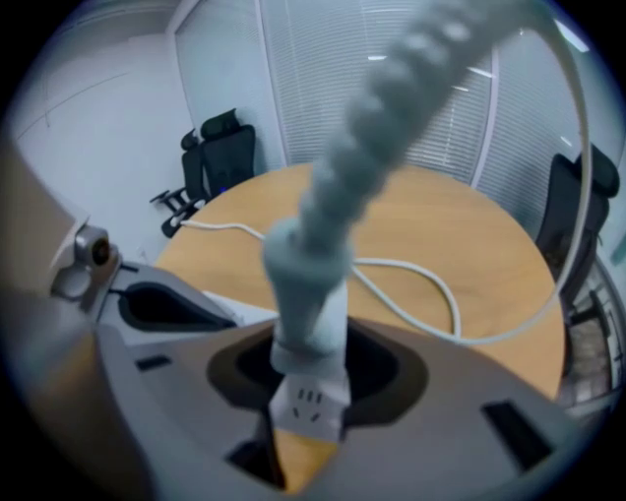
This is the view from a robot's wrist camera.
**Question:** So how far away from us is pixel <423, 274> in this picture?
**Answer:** Approximately 16.5cm.

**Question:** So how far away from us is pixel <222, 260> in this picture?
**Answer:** Approximately 23.1cm.

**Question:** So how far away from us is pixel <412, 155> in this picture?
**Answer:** Approximately 53.8cm.

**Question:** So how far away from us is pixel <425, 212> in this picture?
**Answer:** Approximately 26.5cm.

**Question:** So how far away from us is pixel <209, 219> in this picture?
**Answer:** Approximately 36.0cm.

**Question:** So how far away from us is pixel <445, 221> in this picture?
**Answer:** Approximately 23.6cm.

